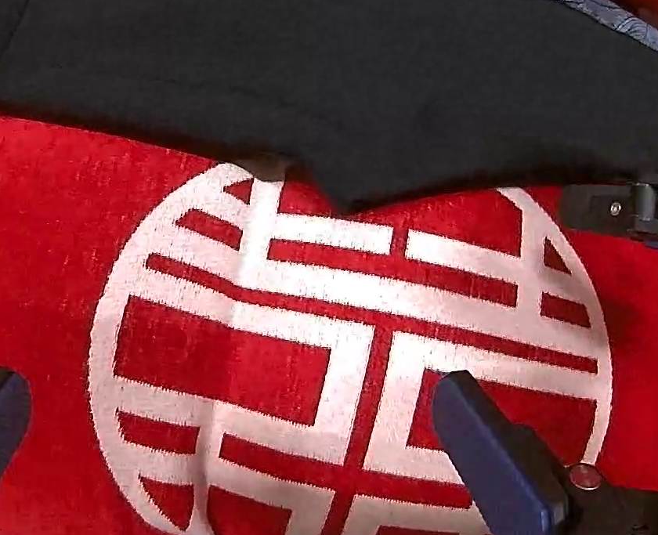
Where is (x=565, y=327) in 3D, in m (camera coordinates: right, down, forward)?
(0.142, 0.037, 0.263)

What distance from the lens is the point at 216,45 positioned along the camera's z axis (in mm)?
248

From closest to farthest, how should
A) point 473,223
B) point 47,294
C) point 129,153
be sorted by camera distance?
1. point 47,294
2. point 129,153
3. point 473,223

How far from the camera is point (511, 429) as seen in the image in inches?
3.54

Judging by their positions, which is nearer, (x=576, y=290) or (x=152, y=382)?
(x=152, y=382)

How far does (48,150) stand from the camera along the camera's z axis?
22.0cm

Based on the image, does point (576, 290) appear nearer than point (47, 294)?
No

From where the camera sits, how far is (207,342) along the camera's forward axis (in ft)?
0.800

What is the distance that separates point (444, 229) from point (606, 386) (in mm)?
149

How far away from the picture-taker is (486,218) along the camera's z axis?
26.8cm

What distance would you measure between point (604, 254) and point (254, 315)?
225 millimetres

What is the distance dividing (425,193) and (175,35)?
0.549 feet

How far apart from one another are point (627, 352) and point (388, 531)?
0.185 metres

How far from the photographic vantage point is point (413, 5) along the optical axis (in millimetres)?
292

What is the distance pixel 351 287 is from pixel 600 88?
0.833 feet

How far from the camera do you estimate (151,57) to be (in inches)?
9.22

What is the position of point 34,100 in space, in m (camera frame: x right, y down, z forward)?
(-0.153, -0.088, 0.209)

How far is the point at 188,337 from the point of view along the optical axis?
0.238 m

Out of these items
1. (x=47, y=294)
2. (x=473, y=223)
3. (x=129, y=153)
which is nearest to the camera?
(x=47, y=294)

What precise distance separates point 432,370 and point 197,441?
12.7cm

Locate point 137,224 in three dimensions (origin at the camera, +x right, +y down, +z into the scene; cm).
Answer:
(-9.7, -2.2, 23.2)

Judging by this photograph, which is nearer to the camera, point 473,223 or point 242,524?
point 242,524

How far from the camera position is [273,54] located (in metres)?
0.257
